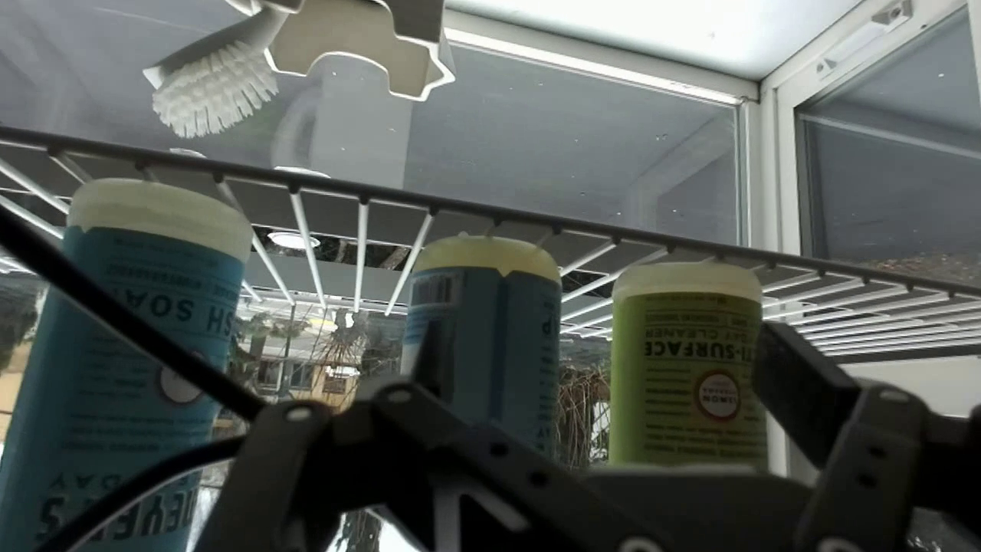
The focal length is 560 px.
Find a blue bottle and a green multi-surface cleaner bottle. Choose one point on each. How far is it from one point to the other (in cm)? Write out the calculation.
Blue bottle: at (491, 345), depth: about 21.7 cm
Green multi-surface cleaner bottle: at (685, 369), depth: about 23.2 cm
Difference across the image: about 8.1 cm
Depth difference = 23.2 - 21.7 = 1.5 cm
Straight-line distance = sqrt(difference across the image^2 + depth difference^2) = sqrt(8.1^2 + 1.5^2) = 8.2 cm
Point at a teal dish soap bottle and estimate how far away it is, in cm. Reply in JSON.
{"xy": [113, 399], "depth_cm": 19.0}
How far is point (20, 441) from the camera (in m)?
0.183
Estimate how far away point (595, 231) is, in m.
0.229
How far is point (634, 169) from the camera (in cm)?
71.9
